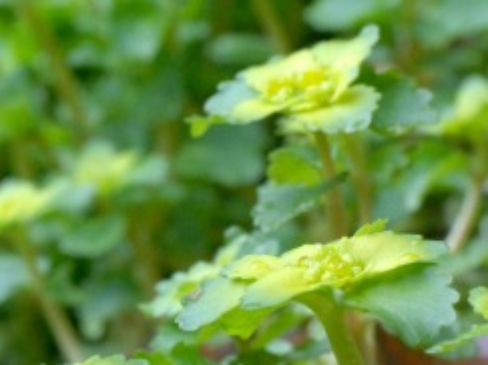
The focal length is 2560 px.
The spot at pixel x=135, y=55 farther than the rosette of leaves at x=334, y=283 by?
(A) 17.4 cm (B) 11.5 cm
(A)
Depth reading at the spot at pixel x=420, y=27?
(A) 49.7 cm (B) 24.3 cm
(A)
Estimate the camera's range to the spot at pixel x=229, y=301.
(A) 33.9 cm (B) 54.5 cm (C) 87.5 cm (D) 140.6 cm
(A)
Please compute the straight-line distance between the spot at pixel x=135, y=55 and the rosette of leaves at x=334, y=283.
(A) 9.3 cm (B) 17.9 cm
(B)
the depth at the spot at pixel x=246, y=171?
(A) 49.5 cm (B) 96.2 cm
(A)
